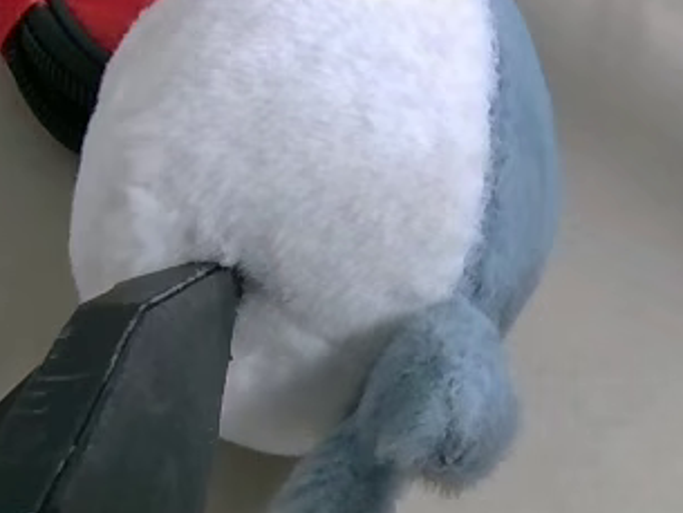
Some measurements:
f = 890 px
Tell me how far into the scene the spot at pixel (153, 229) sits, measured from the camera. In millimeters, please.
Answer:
102mm
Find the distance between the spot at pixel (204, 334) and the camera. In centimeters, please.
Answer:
9.3cm
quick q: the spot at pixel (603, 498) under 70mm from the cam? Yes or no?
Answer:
No
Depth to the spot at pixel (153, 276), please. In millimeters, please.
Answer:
92mm
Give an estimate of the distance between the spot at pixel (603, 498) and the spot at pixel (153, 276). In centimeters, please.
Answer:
10.9cm
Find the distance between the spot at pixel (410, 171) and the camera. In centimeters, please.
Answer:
10.4cm
